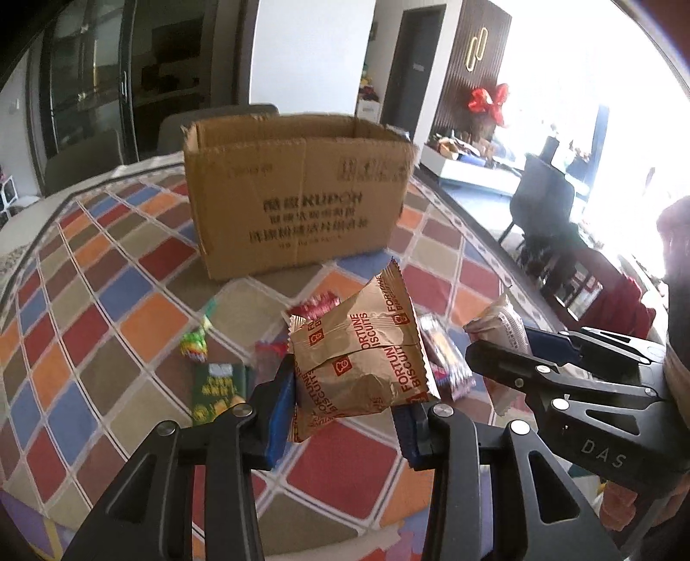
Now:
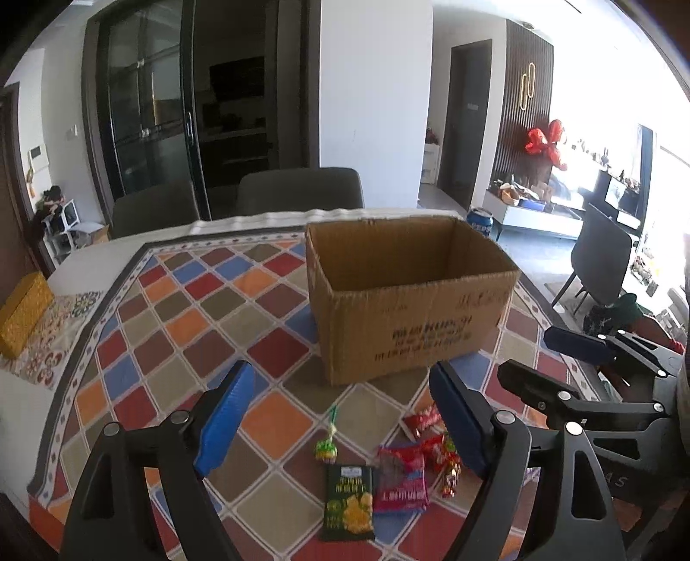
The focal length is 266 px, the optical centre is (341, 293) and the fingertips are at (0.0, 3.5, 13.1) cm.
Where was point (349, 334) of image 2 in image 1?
[210, 199]
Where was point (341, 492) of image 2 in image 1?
[208, 395]
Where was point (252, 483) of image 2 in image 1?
[124, 392]
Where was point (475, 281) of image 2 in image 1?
[355, 145]
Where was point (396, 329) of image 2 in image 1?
[267, 199]
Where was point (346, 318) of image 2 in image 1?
[204, 180]
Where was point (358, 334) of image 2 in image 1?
[220, 200]
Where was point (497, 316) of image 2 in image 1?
[398, 203]
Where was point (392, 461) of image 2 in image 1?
[270, 357]
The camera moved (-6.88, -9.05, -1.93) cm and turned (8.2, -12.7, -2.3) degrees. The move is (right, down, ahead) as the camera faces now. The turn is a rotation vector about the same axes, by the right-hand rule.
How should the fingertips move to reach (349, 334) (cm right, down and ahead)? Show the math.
In image 1: (210, 199)
Lens distortion: too large to triangulate
Depth: about 24.5 cm
Right of the camera = (x - centre x) * depth / focal length = (349 - 341) * 24.5 / 266 = 0.7 cm
Down from the camera = (y - centre y) * depth / focal length = (334 - 293) * 24.5 / 266 = 3.8 cm
From the fingertips = (right, down, depth) - fingertips = (0.7, 3.8, 24.5) - (0.0, 3.5, 13.1) = (0.7, 0.3, 11.4) cm
Would the fingertips close on that exact spot? no
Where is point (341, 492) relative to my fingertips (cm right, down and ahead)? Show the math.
In image 1: (208, 395)
Lens distortion: too large to triangulate
Depth: about 20.8 cm
Right of the camera: about 0.0 cm
Down from the camera: about 19.6 cm
From the fingertips = (right, down, depth) - fingertips = (0.0, 19.6, 20.8) - (0.0, 3.5, 13.1) = (0.0, 16.1, 7.7) cm
Would the fingertips close on that exact spot? no
